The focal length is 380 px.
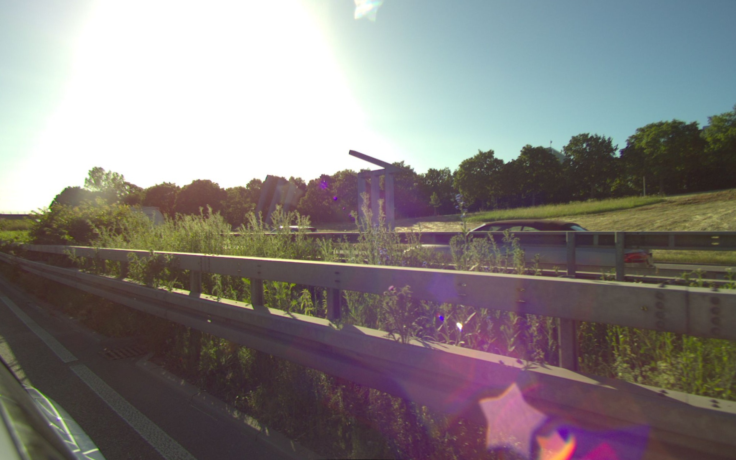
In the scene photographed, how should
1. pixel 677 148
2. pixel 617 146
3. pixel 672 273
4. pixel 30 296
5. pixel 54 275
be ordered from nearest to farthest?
pixel 672 273 → pixel 54 275 → pixel 30 296 → pixel 677 148 → pixel 617 146

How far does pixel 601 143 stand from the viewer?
73.7 metres

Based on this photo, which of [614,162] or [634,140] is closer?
[634,140]

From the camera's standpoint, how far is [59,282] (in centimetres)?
771

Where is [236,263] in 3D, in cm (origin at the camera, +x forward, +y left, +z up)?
(545, 179, -48)

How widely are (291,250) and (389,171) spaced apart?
180ft

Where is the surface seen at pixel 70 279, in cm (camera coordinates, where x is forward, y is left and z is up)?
(737, 563, -95)

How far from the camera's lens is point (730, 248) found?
3.50 m

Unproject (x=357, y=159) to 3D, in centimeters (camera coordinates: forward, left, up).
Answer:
(6429, 73, 1126)

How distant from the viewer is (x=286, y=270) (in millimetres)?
5942

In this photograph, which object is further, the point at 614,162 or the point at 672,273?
the point at 614,162

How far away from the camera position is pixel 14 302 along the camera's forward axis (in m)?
8.62

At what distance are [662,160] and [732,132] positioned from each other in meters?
8.97

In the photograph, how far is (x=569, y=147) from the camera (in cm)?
7646

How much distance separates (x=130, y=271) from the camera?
5.90 m

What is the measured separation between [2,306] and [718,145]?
75.6m

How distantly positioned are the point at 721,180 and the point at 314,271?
103324mm

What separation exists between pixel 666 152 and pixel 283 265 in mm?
75867

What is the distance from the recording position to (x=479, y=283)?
422 cm

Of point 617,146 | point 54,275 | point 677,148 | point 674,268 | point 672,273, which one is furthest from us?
point 617,146

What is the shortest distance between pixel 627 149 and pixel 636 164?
490 cm

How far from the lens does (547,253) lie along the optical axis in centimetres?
598

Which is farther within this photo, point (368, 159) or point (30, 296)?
point (368, 159)
